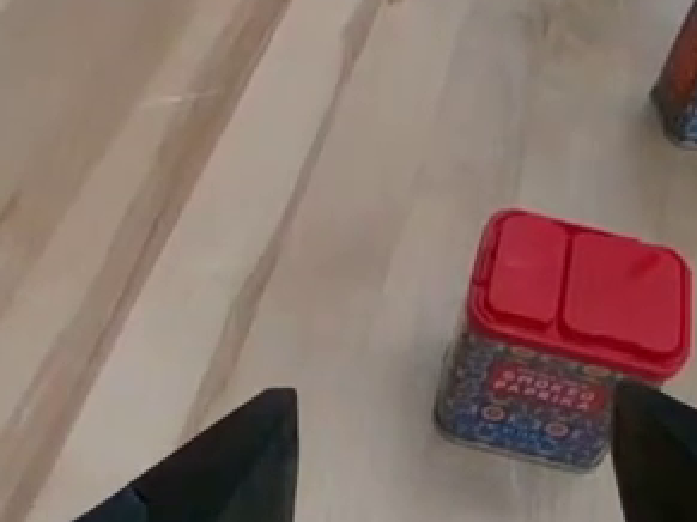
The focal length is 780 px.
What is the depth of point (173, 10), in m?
0.42
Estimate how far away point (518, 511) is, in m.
0.27
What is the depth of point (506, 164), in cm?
37.0
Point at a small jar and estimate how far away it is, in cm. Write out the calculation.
Position in the image: (578, 307)
Endpoints: (463, 319), (675, 372)
Size in pixels = √((675 - 463)² + (372 - 319)²) = 219 px
True size ≈ 6.2 cm
Distance = focal length · true size / size in pixels = 780 · 6.2 / 219 = 22.1 cm
